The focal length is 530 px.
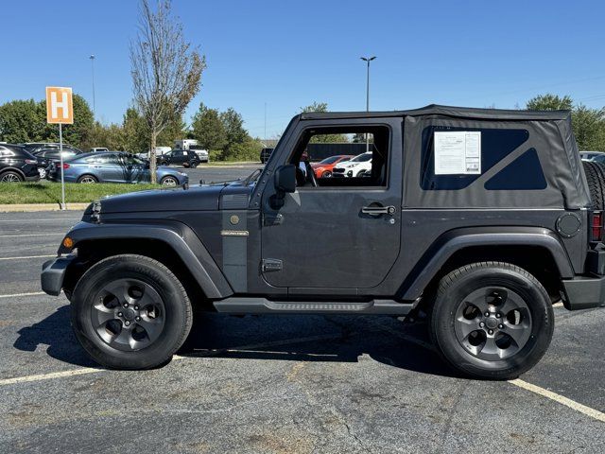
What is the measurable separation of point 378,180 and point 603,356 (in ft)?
7.61

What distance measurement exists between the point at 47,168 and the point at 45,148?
1562 cm

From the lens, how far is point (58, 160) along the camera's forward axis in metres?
22.1

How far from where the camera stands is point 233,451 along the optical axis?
2.84 m

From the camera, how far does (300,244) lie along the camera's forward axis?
379 centimetres

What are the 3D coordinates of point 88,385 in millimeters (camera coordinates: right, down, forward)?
(-1500, 1109, 3680)

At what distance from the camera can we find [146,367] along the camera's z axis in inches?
154

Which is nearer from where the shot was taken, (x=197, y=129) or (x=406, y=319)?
(x=406, y=319)

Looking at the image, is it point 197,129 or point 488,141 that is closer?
point 488,141

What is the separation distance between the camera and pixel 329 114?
12.7 feet

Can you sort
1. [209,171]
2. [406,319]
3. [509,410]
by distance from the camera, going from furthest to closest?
[209,171] > [406,319] > [509,410]

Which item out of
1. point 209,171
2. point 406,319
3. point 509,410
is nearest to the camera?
point 509,410

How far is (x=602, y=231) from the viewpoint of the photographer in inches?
149

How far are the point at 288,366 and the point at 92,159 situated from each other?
17.2 meters

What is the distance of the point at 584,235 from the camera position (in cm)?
370

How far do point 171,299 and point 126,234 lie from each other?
577mm

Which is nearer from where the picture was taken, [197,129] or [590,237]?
[590,237]

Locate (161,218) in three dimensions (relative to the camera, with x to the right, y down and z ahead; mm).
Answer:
(-1043, -66, 3877)

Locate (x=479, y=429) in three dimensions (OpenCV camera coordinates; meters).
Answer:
(1.04, 1.19, 3.08)

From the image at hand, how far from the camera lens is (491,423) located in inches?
125

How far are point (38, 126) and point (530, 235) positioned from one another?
268 feet

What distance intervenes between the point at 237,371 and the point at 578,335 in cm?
314

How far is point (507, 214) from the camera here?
3691 millimetres
